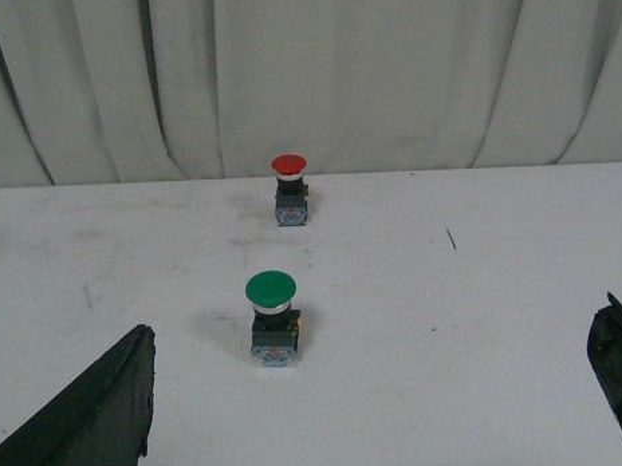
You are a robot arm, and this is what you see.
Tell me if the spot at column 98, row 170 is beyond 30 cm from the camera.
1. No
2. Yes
2.

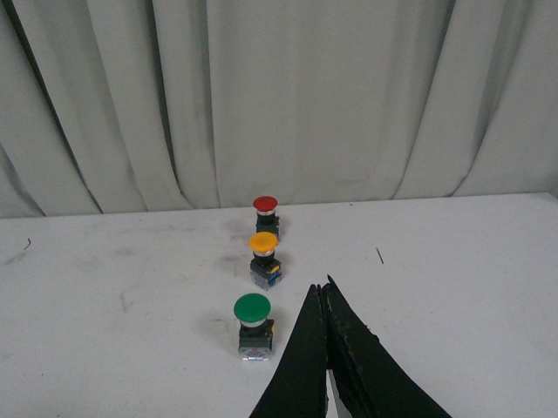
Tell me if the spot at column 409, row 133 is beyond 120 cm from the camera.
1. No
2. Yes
1.

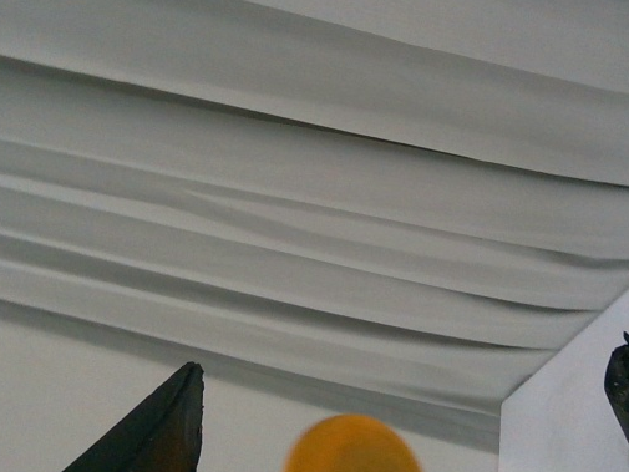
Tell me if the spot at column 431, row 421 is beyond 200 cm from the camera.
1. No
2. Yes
1.

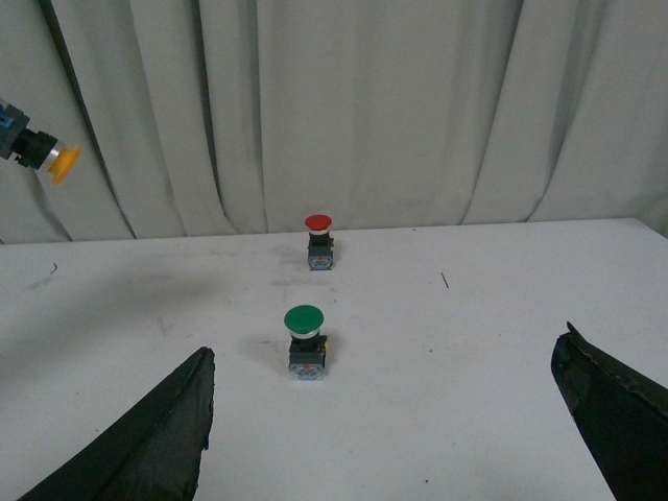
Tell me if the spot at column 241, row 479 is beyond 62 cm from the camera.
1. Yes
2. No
2.

